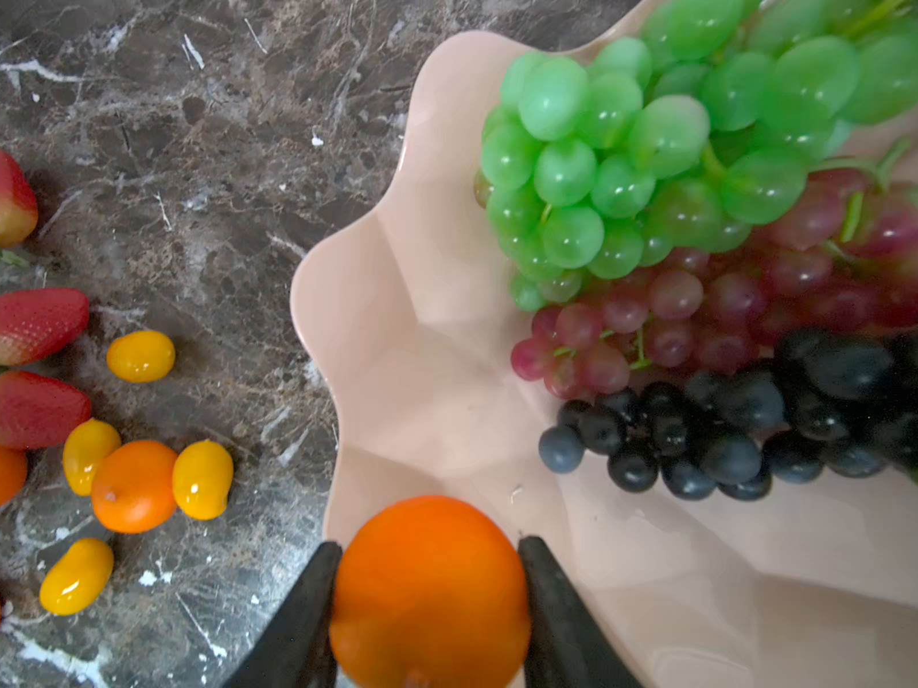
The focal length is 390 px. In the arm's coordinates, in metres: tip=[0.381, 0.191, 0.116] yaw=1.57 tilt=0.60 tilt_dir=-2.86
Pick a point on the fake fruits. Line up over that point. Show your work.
Fake fruits: pixel (132, 485)
Where the gripper would land: (428, 560)
Gap right in the picture ≈ -0.165 m
Gap up in the picture ≈ -0.006 m (measured in the arm's xy plane; from this camera angle, the point appears above the landing spot)
Picture right, in the arm's axes = (cos(yaw), sin(yaw)) = (cos(1.57), sin(1.57)) = (0.001, 1.000)
Picture up, in the arm's axes = (-sin(yaw), cos(yaw)) = (-1.000, 0.001)
Move = gap right × picture right + gap up × picture up = -0.165 × (0.001, 1.000) + (-0.006) × (-1.000, 0.001) = (0.006, -0.165) m
New position = tip + move = (0.381, 0.191) + (0.006, -0.165) = (0.387, 0.026) m
Length of the move = √(0.006² + (-0.165)²) = 0.165 m
Lined up before moving (within 0.02 m)? 0.165 ≥ 0.02, so no
